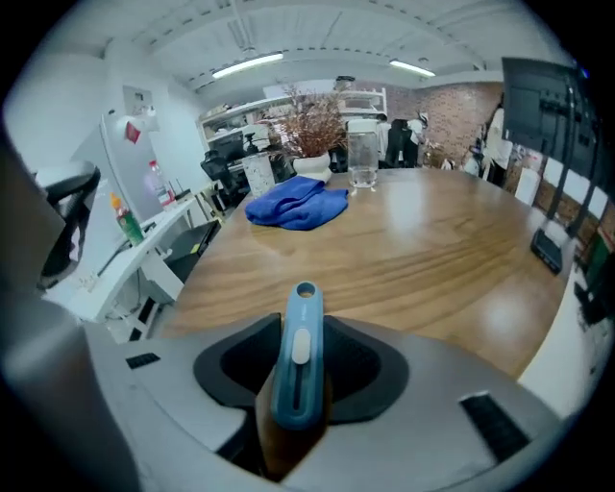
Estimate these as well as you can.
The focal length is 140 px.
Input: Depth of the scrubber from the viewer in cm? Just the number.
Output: no scrubber in view
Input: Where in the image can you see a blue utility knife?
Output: (301,346)
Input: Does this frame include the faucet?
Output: no
